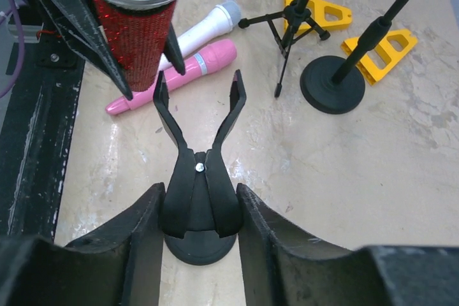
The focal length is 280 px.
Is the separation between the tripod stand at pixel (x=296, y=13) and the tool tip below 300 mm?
No
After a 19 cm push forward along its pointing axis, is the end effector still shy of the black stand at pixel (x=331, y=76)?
Yes
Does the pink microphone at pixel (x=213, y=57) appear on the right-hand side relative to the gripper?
Yes
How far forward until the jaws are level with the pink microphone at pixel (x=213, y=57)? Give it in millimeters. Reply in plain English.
The along-axis distance from the fingertips to the pink microphone at pixel (x=213, y=57) works out to 344 mm.
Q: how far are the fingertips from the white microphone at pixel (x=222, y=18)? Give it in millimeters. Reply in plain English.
The gap between the jaw tips and the white microphone at pixel (x=222, y=18) is about 417 mm.
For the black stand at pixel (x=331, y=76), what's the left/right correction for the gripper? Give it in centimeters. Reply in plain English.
I need to move sideways to line up with the black stand at pixel (x=331, y=76), and the move is 22.0 cm to the right.
